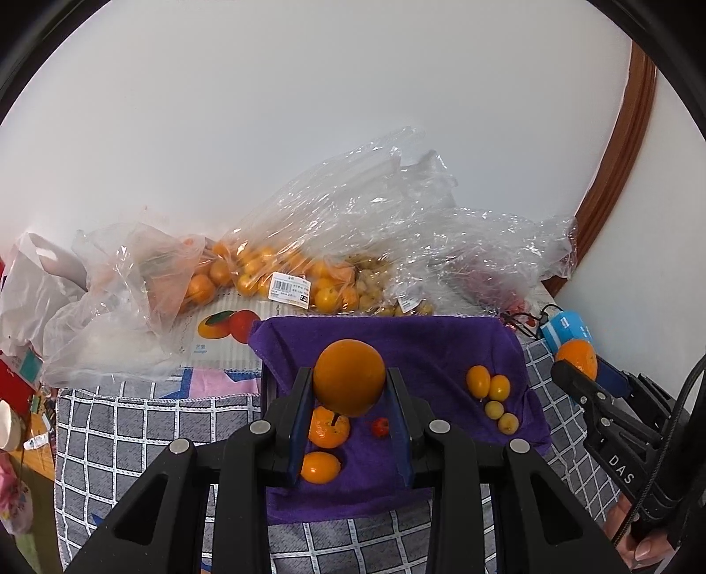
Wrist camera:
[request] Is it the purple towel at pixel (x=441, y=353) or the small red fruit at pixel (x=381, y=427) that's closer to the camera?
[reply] small red fruit
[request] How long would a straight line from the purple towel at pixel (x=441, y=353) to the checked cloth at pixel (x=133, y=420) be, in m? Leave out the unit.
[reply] 0.383
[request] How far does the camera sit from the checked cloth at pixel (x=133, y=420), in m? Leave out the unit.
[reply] 0.205
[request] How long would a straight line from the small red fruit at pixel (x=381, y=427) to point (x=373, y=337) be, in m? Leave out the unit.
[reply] 0.110
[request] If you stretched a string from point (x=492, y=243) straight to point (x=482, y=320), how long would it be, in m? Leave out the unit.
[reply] 0.119
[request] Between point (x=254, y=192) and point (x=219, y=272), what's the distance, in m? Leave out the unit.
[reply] 0.119
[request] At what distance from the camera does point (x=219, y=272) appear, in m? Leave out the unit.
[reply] 0.339
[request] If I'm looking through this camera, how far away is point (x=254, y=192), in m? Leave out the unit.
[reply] 0.333
